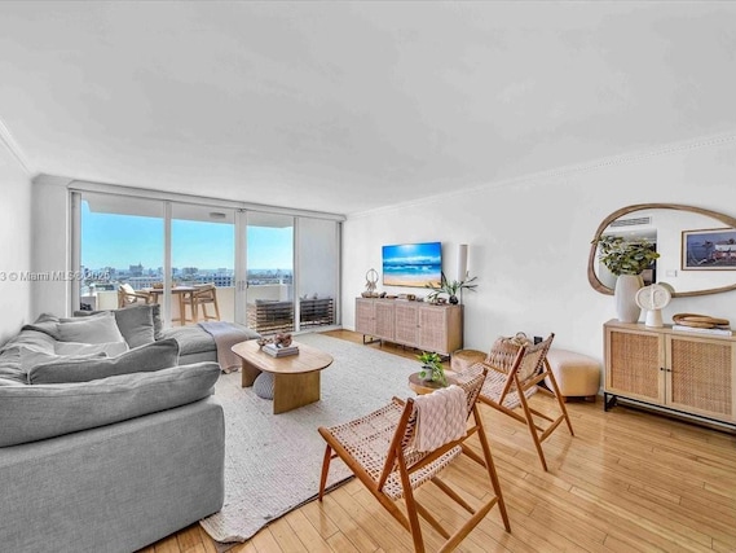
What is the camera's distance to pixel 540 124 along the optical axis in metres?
2.51

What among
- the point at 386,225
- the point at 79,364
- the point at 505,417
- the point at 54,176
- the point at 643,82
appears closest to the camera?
the point at 79,364

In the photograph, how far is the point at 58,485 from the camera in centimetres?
124

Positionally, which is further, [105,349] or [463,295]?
[463,295]

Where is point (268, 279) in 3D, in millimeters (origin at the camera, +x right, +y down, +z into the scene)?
(-1871, 49, 5921)

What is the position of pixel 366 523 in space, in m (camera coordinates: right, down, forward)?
(-0.01, 1.31, 1.70)

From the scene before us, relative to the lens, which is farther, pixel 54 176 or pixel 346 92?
pixel 54 176

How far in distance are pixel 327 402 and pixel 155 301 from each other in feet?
11.0

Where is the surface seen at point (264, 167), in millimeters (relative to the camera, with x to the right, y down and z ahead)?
(-1155, -1204, 3517)

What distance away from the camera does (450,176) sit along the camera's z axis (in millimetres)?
3897

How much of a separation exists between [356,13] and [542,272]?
3.39 m

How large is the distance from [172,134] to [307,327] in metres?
4.47

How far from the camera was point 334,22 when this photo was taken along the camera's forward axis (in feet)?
4.78

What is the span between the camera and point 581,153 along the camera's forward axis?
314 cm

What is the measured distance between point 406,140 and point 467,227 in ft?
7.08

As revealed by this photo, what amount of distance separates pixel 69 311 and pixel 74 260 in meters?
0.67

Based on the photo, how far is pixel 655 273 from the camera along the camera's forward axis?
3092 millimetres

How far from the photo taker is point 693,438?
2.58 meters

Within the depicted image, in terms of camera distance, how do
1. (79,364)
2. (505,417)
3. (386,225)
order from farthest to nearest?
(386,225) > (505,417) > (79,364)

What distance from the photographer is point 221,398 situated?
3197 millimetres

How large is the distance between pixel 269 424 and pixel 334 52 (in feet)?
8.89

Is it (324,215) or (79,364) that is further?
(324,215)

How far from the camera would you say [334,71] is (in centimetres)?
181
